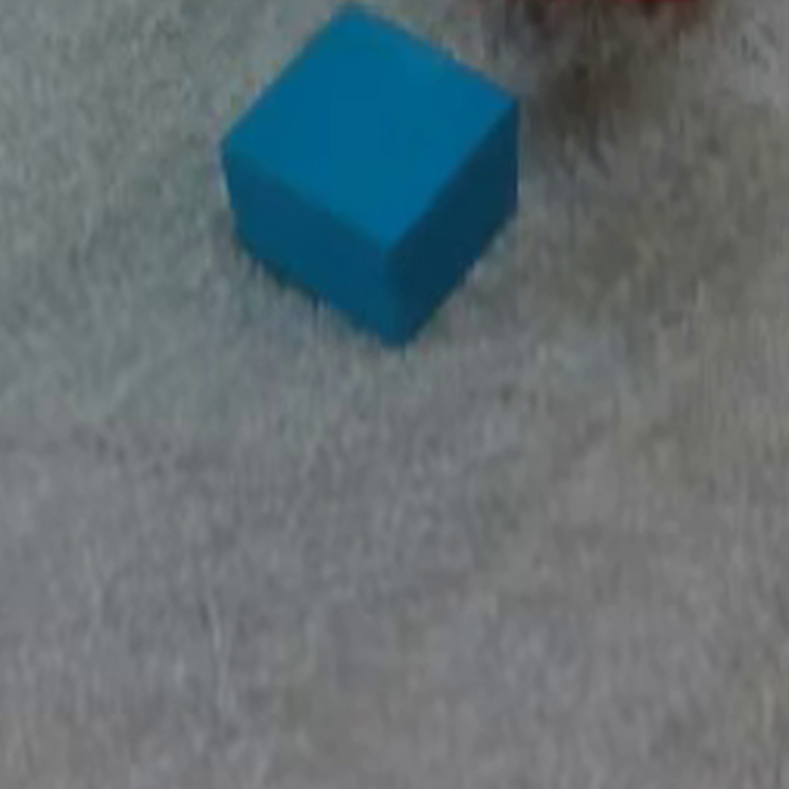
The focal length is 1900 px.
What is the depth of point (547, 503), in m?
0.357
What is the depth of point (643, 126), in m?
0.389
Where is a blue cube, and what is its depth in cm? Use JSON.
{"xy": [375, 157], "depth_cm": 34.2}
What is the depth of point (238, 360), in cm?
38.2
